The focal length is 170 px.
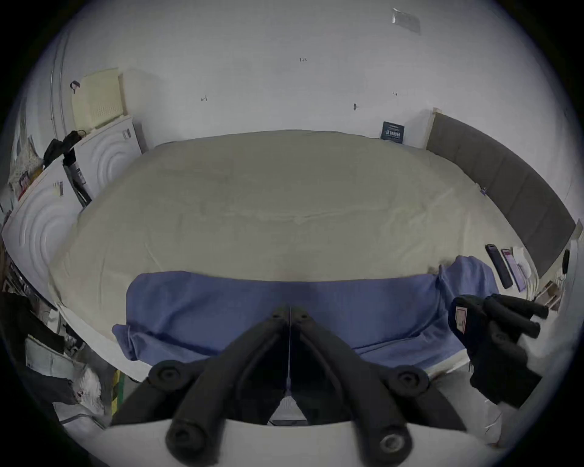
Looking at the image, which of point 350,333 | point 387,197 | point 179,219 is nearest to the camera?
point 350,333

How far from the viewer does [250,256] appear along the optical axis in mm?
274

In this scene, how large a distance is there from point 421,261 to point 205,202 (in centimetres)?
48.1

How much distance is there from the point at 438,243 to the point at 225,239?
448mm

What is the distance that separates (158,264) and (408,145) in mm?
1506

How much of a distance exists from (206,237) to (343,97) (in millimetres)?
1105

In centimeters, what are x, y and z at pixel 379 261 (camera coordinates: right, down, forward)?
(15.0, 4.7, 27.0)

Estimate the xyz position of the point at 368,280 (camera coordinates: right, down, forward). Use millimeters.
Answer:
(116, 70, 239)

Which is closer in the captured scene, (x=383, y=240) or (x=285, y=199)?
(x=383, y=240)

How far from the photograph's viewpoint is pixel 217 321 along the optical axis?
0.19 metres

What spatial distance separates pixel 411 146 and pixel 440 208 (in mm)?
945

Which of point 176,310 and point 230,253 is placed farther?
point 230,253

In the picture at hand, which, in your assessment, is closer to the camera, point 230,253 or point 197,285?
point 197,285

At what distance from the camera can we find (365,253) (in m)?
0.28

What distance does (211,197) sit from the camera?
383 mm

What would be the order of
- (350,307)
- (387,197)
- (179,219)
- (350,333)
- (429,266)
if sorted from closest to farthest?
(350,333)
(350,307)
(429,266)
(179,219)
(387,197)

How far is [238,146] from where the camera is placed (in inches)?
26.83

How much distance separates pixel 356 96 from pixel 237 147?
0.81 meters

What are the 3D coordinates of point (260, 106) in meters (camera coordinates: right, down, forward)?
(-0.195, -0.791, 0.868)

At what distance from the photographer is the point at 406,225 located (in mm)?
332

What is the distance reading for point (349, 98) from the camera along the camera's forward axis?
81.8cm

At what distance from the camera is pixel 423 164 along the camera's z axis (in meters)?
0.61

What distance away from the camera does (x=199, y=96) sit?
0.78 m
